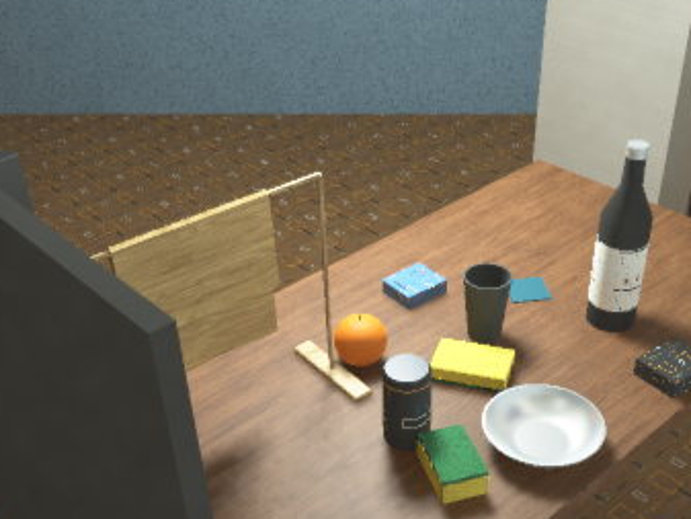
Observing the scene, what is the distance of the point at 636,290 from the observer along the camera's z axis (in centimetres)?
141.3

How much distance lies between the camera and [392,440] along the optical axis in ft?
4.039

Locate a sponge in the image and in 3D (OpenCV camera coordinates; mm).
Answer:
(472, 366), at (187, 156, 1342)

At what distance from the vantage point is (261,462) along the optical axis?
122.9 cm

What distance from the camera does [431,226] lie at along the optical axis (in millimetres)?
1749

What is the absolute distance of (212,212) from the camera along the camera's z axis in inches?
44.36

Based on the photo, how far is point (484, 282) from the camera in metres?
1.440

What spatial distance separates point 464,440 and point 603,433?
7.29 inches

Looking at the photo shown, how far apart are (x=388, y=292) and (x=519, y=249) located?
0.278 metres

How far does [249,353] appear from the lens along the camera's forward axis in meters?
1.437

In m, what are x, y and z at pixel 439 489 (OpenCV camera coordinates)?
(0.120, 0.291, 1.148)

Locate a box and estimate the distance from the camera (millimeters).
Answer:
(415, 286), 1532 millimeters

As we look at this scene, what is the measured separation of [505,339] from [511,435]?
0.743ft

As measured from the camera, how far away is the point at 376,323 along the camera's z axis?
1.375 metres

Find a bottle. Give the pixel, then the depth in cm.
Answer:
(622,247), 136.4 cm

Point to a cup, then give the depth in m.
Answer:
(486, 302), 1.382 m

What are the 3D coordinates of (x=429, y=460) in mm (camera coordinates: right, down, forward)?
(109, 260, 1175)

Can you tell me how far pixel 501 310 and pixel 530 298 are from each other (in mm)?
146
